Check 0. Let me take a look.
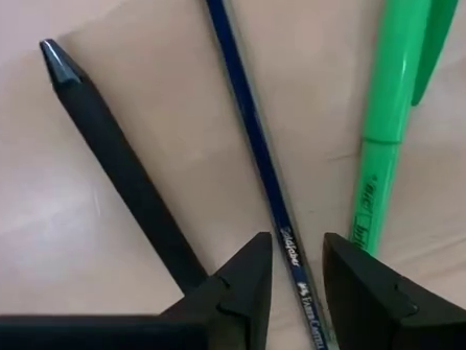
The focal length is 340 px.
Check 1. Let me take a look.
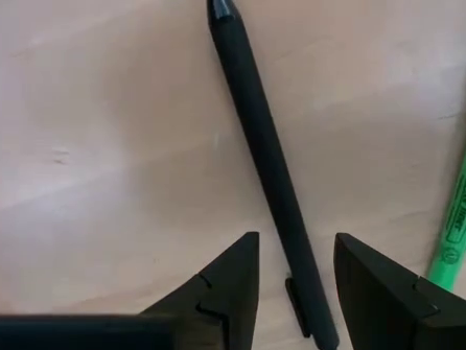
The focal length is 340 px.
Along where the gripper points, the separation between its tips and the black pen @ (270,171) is 12 millimetres.
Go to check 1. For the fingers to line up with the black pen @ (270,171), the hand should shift 11 millimetres to the left.
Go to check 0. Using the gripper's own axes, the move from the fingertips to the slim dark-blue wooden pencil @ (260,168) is 14 millimetres to the left, 26 millimetres up and 3 millimetres forward.
